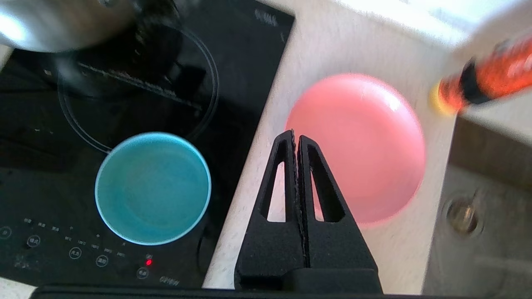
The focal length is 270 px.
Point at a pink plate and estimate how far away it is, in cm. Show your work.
Location: (351, 113)
Endpoints: (321, 81), (410, 200)
Apparent size = √((410 − 321)² + (200 − 81)²) = 149 px
Physical size ≈ 20.0 cm
Depth = focal length × physical size ÷ apparent size = 270 × 20.0 ÷ 149 = 36.2 cm
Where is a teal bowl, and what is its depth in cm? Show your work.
Location: (152, 187)
Endpoints: (152, 132), (152, 245)
Apparent size = 245 − 132 = 113 px
Physical size ≈ 12.3 cm
Depth = focal length × physical size ÷ apparent size = 270 × 12.3 ÷ 113 = 29.4 cm
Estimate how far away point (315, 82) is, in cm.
39.3
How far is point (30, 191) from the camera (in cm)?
31.4
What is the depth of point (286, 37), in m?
0.393
